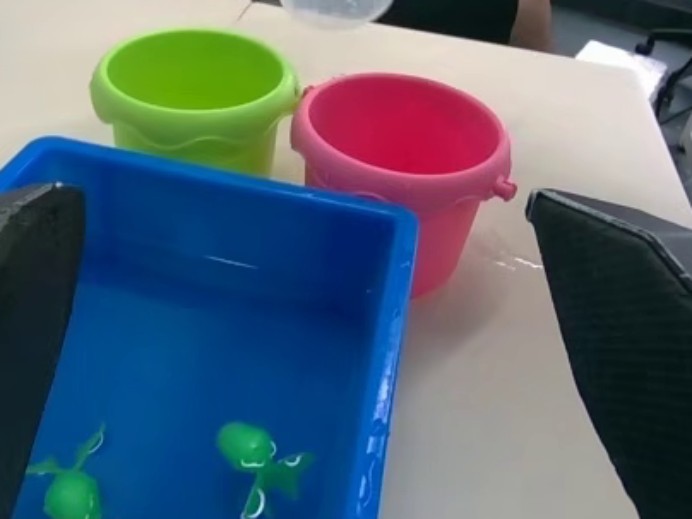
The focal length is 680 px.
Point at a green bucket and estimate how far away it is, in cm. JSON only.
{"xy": [213, 84], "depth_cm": 43.8}
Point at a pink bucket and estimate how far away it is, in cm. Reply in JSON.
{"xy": [396, 137], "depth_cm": 40.4}
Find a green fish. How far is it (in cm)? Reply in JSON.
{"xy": [247, 446], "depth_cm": 26.1}
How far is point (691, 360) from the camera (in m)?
0.064
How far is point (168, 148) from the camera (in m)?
0.349
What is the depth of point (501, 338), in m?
0.358
